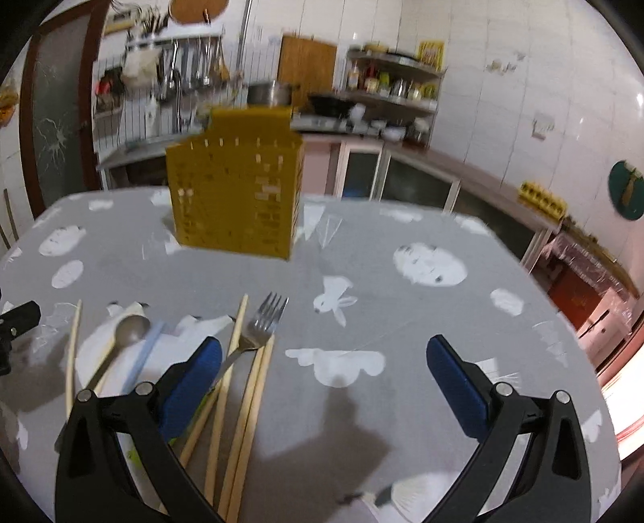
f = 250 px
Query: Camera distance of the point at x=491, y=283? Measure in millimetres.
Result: About 301 millimetres
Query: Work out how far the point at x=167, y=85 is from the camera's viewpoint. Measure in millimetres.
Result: About 827 millimetres
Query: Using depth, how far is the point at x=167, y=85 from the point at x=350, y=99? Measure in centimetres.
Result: About 103.8 centimetres
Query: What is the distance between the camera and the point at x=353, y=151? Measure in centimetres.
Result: About 129.0 centimetres
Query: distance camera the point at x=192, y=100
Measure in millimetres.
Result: About 1063 millimetres
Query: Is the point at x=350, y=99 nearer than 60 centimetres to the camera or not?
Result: No
